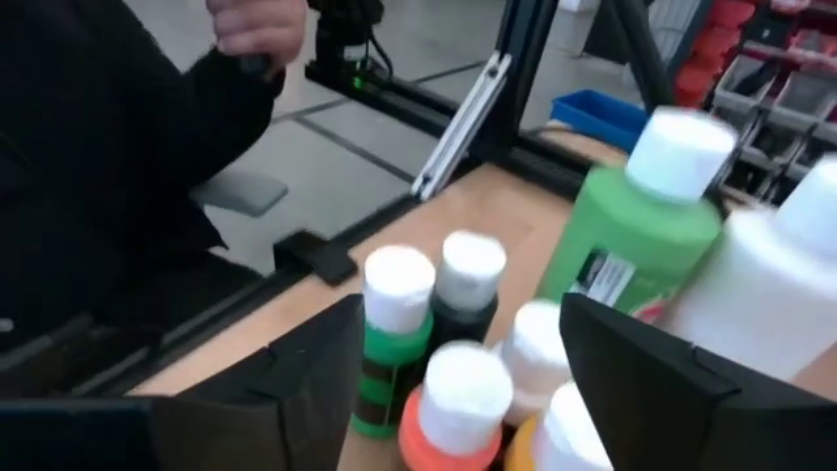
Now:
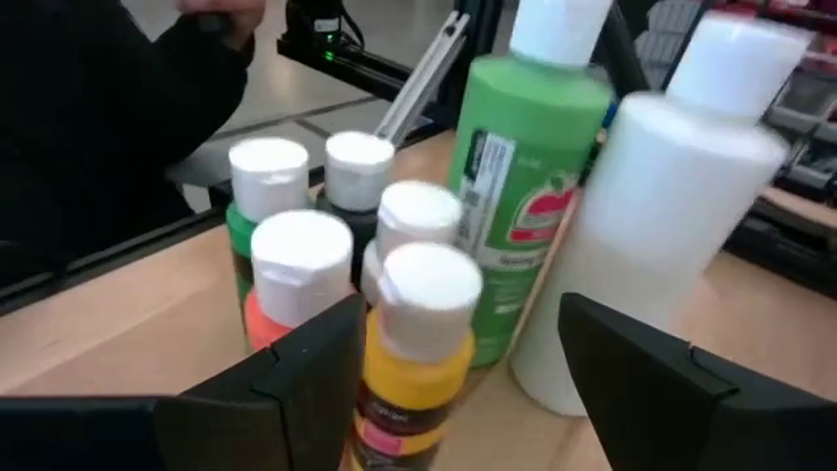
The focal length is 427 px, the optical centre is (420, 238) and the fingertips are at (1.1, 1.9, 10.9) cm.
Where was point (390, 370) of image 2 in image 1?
out of view
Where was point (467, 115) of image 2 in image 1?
[579, 228]
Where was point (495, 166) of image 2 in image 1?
[612, 282]
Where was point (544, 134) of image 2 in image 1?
[662, 261]
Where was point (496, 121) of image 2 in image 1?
[614, 244]
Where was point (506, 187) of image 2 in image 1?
[620, 300]
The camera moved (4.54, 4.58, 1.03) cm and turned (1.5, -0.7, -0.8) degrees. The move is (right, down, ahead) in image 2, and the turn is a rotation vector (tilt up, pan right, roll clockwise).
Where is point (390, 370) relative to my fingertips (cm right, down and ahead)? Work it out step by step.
Match in image 1: out of view, so can't triangulate
Estimated depth ≈ 11.3 cm
Right of the camera = (x − centre x) × depth ÷ focal length = (390 − 420) × 11.3 ÷ 427 = -0.8 cm
Down from the camera = (y − centre y) × depth ÷ focal length = (370 − 238) × 11.3 ÷ 427 = 3.5 cm
From the fingertips = (right, down, depth) − fingertips = (-0.8, 3.5, 11.3) − (1.1, 1.9, 10.9) = (-1.9, 1.6, 0.4) cm
If I closed now, would that point be between the fingertips? maybe
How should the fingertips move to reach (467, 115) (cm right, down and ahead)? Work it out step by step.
Match in image 1: (579, 228)
Lens distortion: small
Corrected for the turn = (579, 228) rotated by (-1.5, 0.7, 0.8) degrees = (585, 241)
Parallax in y = 241 − 115 = 126 px
Pixels from centre = 241 − 238 = 3 px
Depth = (focal length × move down − pixels from centre × move ahead) ÷ parallax = (427 × 4.58 − 3 × 1.03) ÷ 126 = (1955.66 − 3.09) ÷ 126 = 1952.57 ÷ 126 = 15.5 cm
Right of the camera = (x − centre x) × depth ÷ focal length = (467 − 420) × 15.5 ÷ 427 = 1.7 cm
Down from the camera = (y − centre y) × depth ÷ focal length = (115 − 238) × 15.5 ÷ 427 = -4.5 cm
From the fingertips = (right, down, depth) − fingertips = (1.7, -4.5, 15.5) − (1.1, 1.9, 10.9) = (0.6, -6.4, 4.6) cm
If I closed now, would that point be between the fingertips? no
